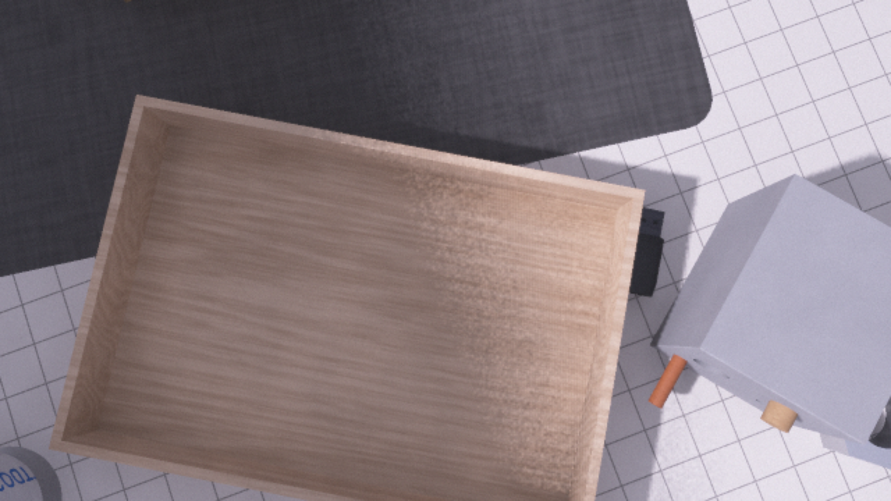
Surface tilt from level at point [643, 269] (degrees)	0 degrees
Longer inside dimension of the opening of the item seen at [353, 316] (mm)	205 millimetres
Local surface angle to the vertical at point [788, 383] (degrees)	90 degrees
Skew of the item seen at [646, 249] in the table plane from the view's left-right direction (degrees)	78 degrees
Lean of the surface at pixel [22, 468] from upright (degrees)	1 degree
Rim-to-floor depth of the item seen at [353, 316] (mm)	30 millimetres
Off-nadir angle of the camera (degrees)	7 degrees
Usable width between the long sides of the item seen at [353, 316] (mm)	138 millimetres
